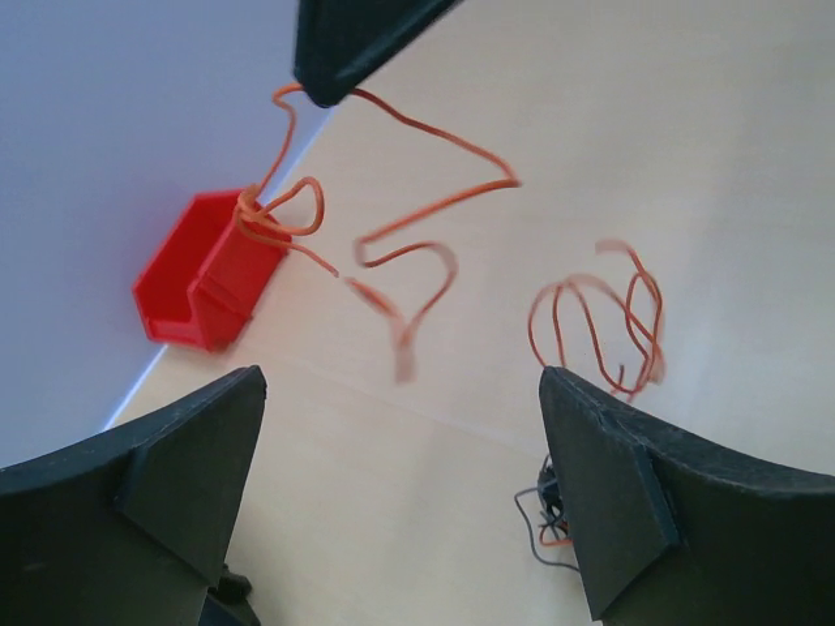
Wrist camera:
Measured from the fingertips, the red bin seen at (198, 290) is 41.5 centimetres away.
